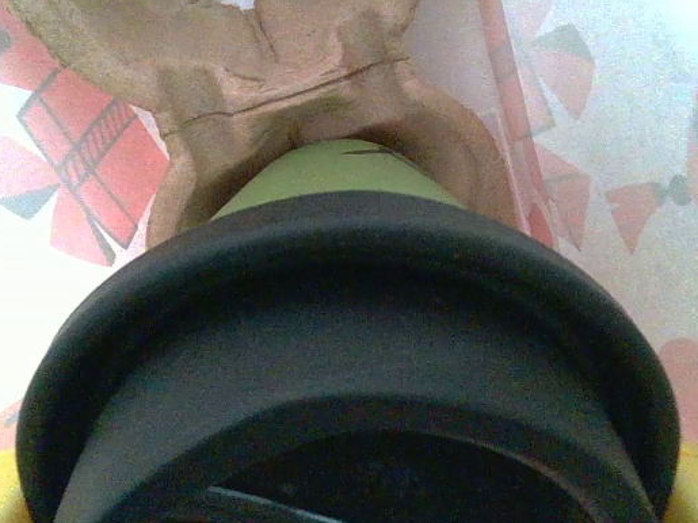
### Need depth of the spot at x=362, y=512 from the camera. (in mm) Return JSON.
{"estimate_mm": 72}

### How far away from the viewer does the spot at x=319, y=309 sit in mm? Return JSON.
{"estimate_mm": 60}

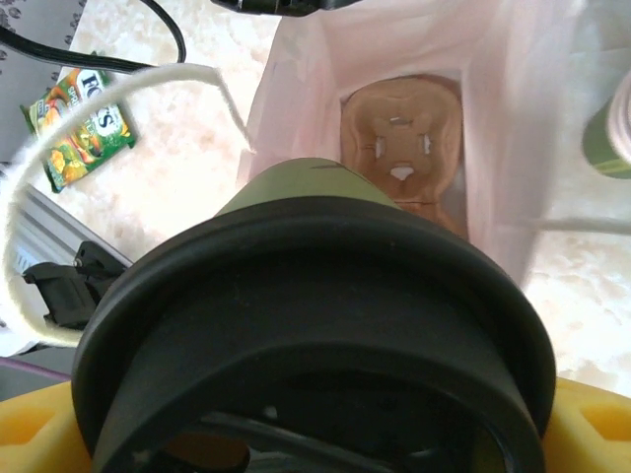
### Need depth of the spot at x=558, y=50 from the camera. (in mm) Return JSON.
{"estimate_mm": 349}

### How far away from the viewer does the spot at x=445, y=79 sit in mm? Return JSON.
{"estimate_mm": 381}

